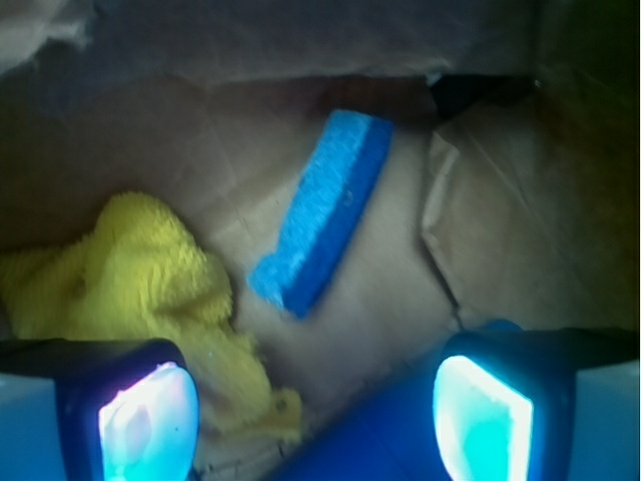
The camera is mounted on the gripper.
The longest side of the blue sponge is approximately sixty-five millimetres.
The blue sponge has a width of twenty-one millimetres.
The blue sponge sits ninety-six millimetres from the camera.
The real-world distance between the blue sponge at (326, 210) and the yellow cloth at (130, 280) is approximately fifty-five millimetres.
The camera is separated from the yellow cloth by seventy-nine millimetres.
